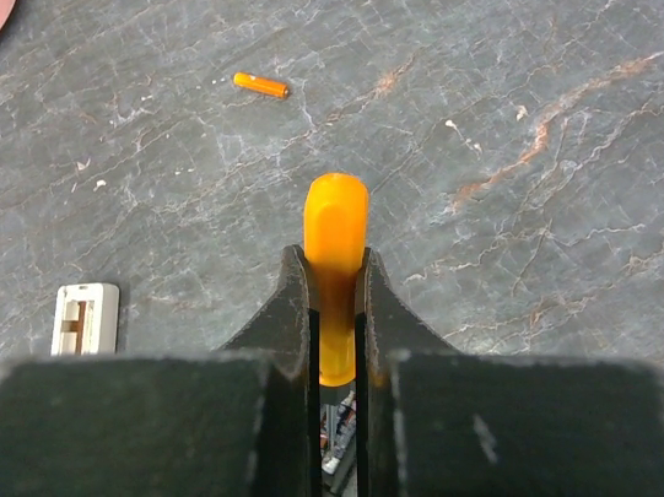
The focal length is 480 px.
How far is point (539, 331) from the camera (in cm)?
28.6
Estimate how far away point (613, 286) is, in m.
0.286
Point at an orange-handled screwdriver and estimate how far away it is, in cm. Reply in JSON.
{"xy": [338, 209], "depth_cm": 11.6}
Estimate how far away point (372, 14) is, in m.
0.366
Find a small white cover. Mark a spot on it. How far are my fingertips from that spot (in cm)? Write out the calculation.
Where the fingertips would meet: at (339, 262), depth ~ 14.9 cm
Small white cover: at (85, 319), depth ~ 32.5 cm
Forward = object depth - fingertip depth = 32.5 - 14.9 = 17.6 cm
Right of the fingertips ~ -17.6 cm
Down from the fingertips ~ 6.1 cm
Distance = sqrt(forward**2 + right**2 + down**2) = sqrt(17.6**2 + (-17.6)**2 + 6.1**2) = 25.6 cm
